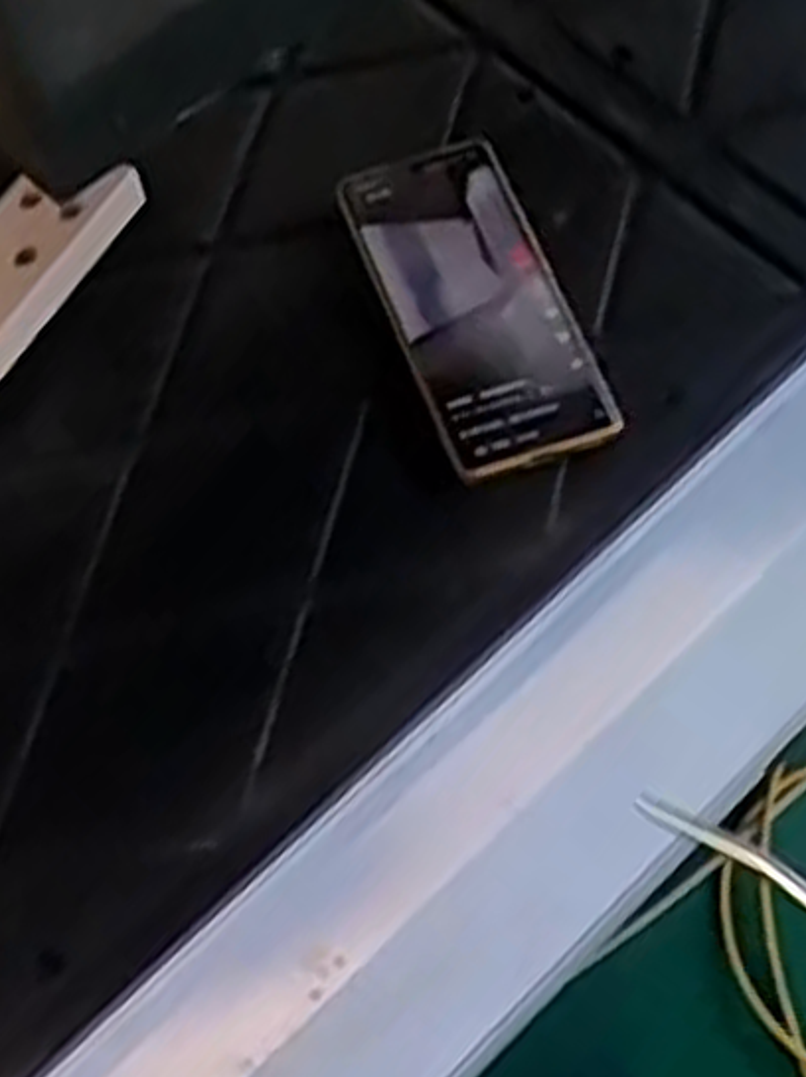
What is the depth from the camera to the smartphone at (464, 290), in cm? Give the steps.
Edges: (413, 157), (546, 461)
Actual span across the line of sight ≈ 14.4 cm
Span in the image = √((546 − 413)² + (461 − 157)²) = 332 px
Focal length ≈ 1460 px
Distance = focal length × actual span ÷ span in the image = 1460 × 14.4 ÷ 332 = 63.3 cm
